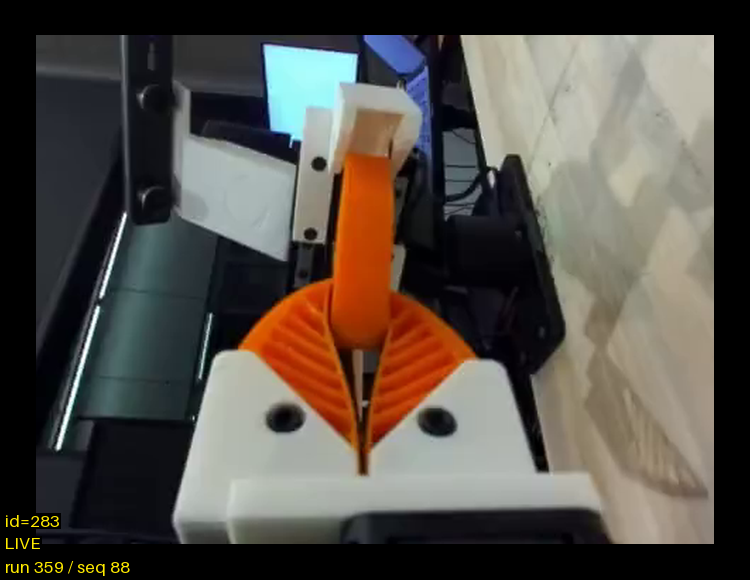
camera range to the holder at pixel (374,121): 23 centimetres
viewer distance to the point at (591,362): 34 centimetres
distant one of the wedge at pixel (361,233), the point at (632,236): the point at (632,236)
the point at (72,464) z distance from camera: 211 centimetres
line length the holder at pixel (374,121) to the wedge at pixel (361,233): 10 centimetres
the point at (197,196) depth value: 33 centimetres
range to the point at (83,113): 330 centimetres
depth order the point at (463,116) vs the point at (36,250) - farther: the point at (36,250)
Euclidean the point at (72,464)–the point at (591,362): 236 centimetres
